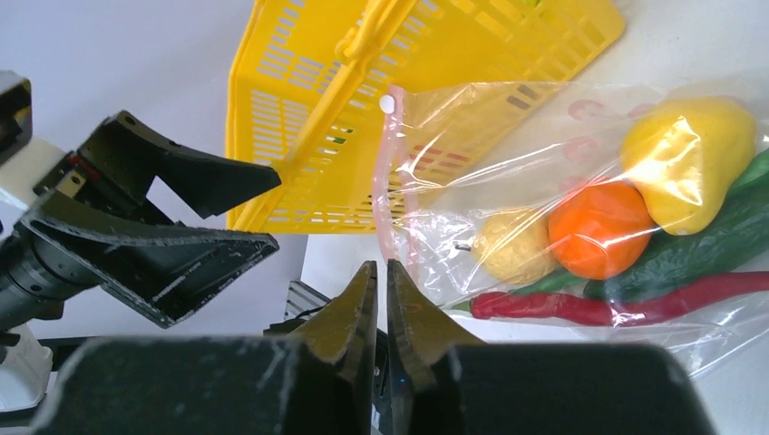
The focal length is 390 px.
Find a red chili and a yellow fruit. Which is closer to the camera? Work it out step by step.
Red chili: at (540, 305), depth ≈ 33.4 cm
Yellow fruit: at (690, 144), depth ≈ 23.9 cm
Comparison: 23.9 < 33.4
Answer: yellow fruit
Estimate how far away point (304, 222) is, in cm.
47.7
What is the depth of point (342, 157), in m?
0.395
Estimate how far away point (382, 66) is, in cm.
30.7
